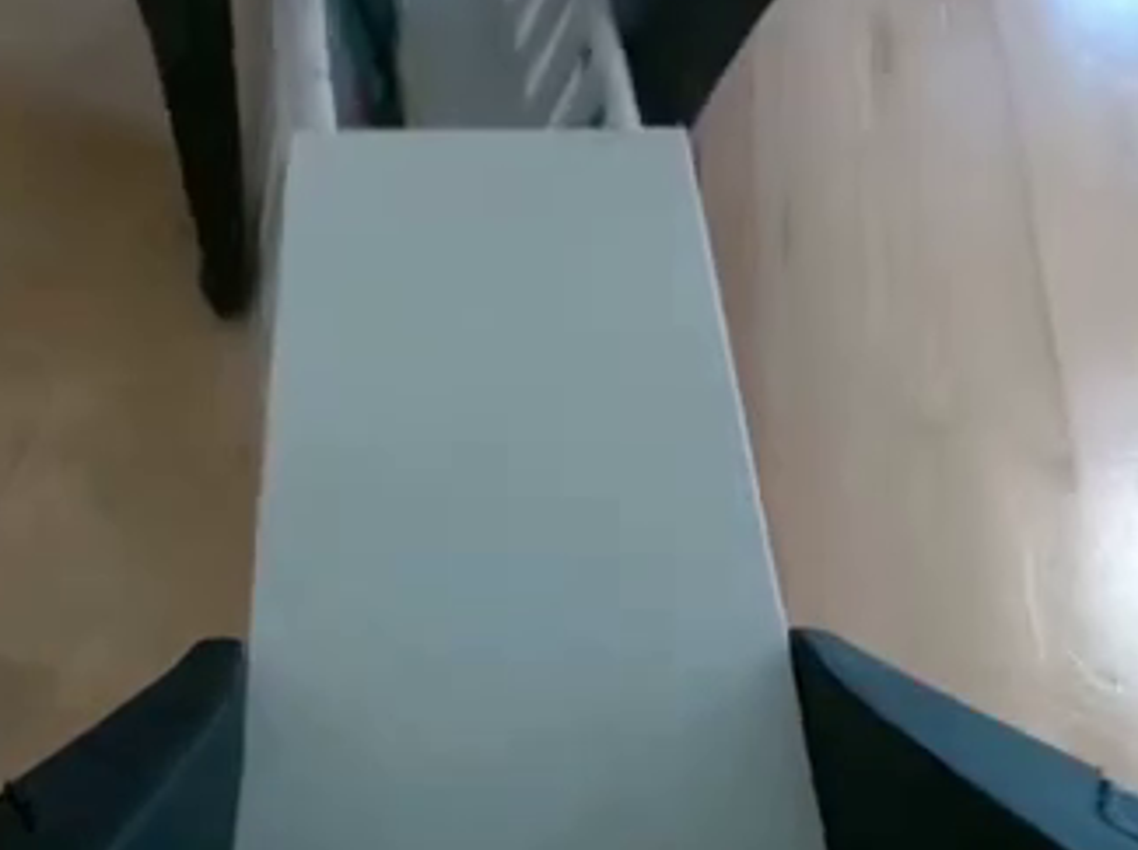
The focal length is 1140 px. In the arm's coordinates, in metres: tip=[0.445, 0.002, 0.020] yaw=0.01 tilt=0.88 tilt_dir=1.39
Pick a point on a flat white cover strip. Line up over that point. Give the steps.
Flat white cover strip: pixel (505, 582)
Going straight down, the gripper lands at: (560, 707)
Gap right in the picture ≈ -0.008 m
Gap up in the picture ≈ 0.008 m
Picture right, in the arm's axes = (cos(yaw), sin(yaw)) = (cos(0.01), sin(0.01)) = (1.000, 0.010)
Picture up, in the arm's axes = (-sin(yaw), cos(yaw)) = (-0.010, 1.000)
Move = gap right · picture right + gap up · picture up = -0.008 · (1.000, 0.010) + 0.008 · (-0.010, 1.000) = (-0.008, 0.008) m
Goal = tip + move = (0.445, 0.002) + (-0.008, 0.008) = (0.437, 0.010) m
Distance to move = √((-0.008)² + 0.008²) = 0.011 m
Lined up before the move (within 0.02 m)? 0.011 < 0.02, so yes
